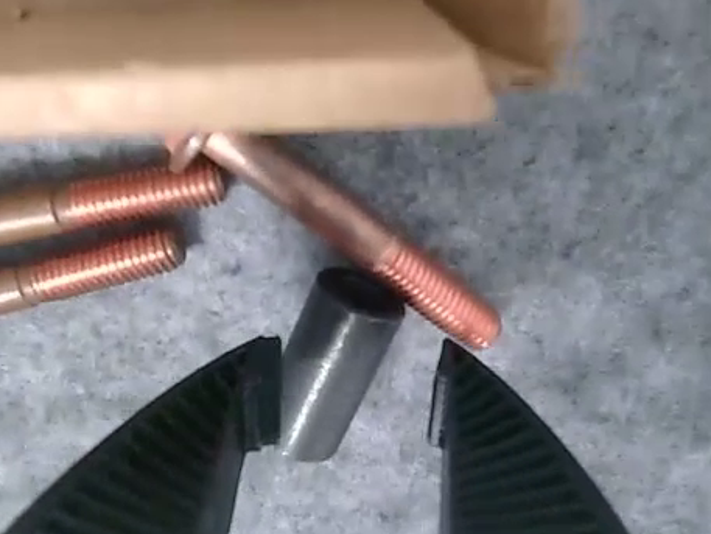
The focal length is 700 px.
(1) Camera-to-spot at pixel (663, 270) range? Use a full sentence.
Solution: The camera sees the spot at pixel (663, 270) at a depth of 0.136 m.
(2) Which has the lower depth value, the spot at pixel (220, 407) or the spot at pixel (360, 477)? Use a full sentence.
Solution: The spot at pixel (220, 407) and the spot at pixel (360, 477) differ in depth, and the closer of them is the spot at pixel (220, 407).
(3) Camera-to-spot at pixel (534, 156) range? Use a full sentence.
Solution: Measured from the camera, the spot at pixel (534, 156) is 0.127 m away.
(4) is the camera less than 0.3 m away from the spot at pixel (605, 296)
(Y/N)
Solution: Y
